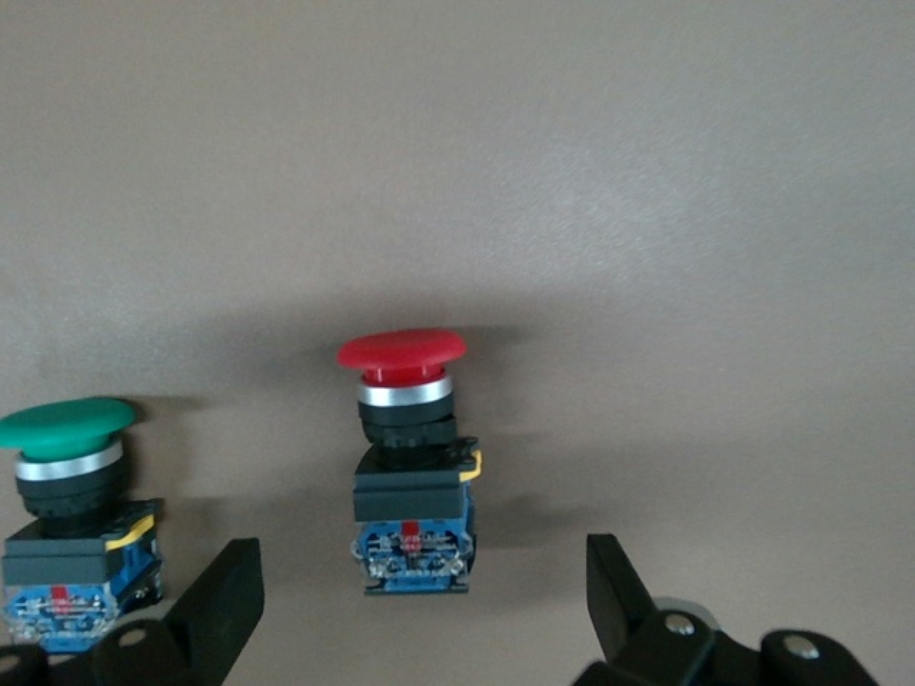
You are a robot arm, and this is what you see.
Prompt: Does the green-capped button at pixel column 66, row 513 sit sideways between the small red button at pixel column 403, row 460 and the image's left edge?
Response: yes

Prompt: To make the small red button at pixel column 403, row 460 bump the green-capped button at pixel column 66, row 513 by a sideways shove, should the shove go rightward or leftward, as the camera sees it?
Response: leftward

